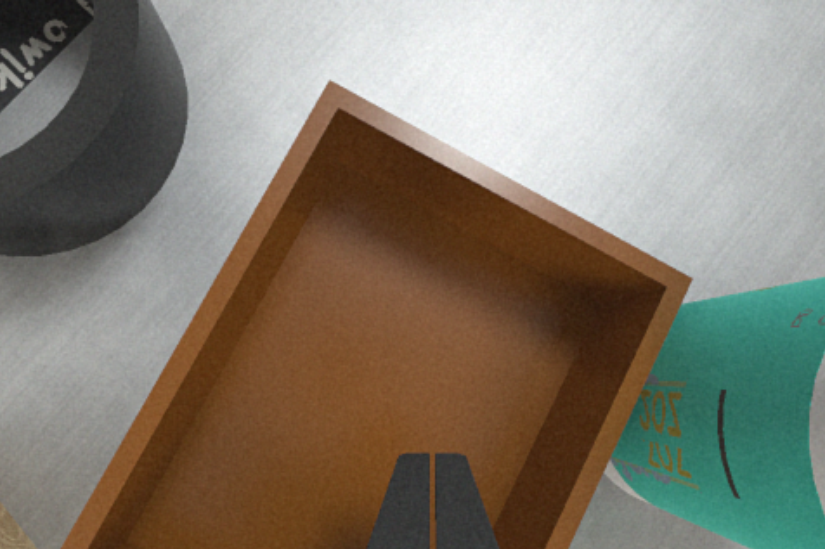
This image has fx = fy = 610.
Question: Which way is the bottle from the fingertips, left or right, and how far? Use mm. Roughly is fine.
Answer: Approximately 62 mm right.

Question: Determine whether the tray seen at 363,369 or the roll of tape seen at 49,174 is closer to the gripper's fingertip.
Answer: Go with the tray.

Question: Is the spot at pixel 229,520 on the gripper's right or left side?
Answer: Left, no doubt.

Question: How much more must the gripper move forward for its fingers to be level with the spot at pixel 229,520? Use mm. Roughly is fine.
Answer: 33 mm more.

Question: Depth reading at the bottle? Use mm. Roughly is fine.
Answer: The camera is 100 mm from the bottle.

